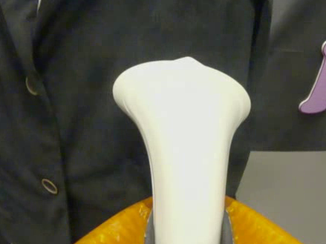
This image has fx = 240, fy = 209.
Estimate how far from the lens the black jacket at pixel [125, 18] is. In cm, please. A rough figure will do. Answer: It's roughly 20 cm from the lens.
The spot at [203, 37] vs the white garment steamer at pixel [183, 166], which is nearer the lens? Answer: The white garment steamer at pixel [183, 166] is closer.
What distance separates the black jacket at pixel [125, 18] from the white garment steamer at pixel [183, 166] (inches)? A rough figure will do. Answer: Best guess: 6 in.
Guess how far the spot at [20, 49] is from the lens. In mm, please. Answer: It's roughly 201 mm from the lens.
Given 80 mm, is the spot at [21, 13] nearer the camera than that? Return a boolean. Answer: false
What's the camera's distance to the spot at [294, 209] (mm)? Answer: The camera is 287 mm from the spot at [294, 209].
